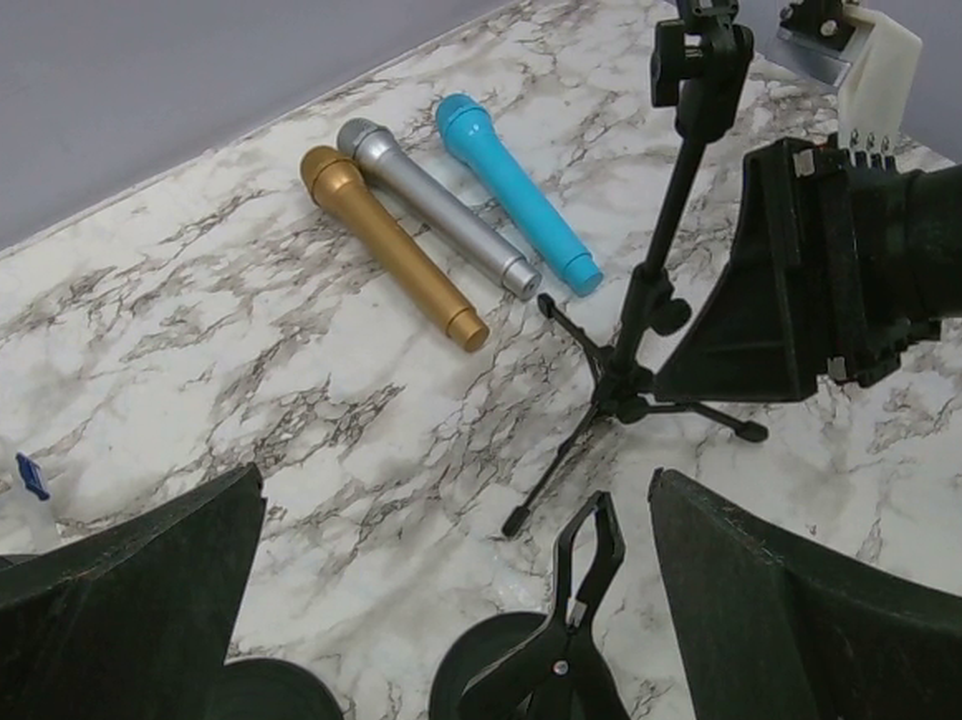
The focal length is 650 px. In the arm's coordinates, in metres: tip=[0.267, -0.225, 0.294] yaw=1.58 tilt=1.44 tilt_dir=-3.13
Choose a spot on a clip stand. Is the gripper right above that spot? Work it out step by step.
Clip stand: at (529, 710)
Going straight down, the gripper lands at: (472, 682)
Gap right in the image ≈ 0.020 m
Gap up in the image ≈ -0.039 m
Image right, in the arm's axes = (cos(yaw), sin(yaw)) = (cos(1.58), sin(1.58)) = (-0.009, 1.000)
Image up, in the arm's axes = (-sin(yaw), cos(yaw)) = (-1.000, -0.009)
Move = gap right × image right + gap up × image up = 0.020 × (-0.009, 1.000) + (-0.039) × (-1.000, -0.009) = (0.039, 0.020) m
Target = tip + move = (0.267, -0.225) + (0.039, 0.020) = (0.306, -0.205) m
Length of the move = √(0.039² + 0.020²) = 0.044 m
Lined up (within 0.02 m)? 0.044 ≥ 0.02, so no
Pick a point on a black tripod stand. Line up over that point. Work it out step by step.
Black tripod stand: at (712, 70)
Going straight down, the gripper lands at: (472, 682)
Gap right in the image ≈ 0.086 m
Gap up in the image ≈ 0.154 m
Image right, in the arm's axes = (cos(yaw), sin(yaw)) = (cos(1.58), sin(1.58)) = (-0.009, 1.000)
Image up, in the arm's axes = (-sin(yaw), cos(yaw)) = (-1.000, -0.009)
Move = gap right × image right + gap up × image up = 0.086 × (-0.009, 1.000) + 0.154 × (-1.000, -0.009) = (-0.155, 0.085) m
Target = tip + move = (0.267, -0.225) + (-0.155, 0.085) = (0.112, -0.140) m
Length of the move = √((-0.155)² + 0.085²) = 0.177 m
Lined up to begin with (within 0.02 m)? 0.177 ≥ 0.02, so no
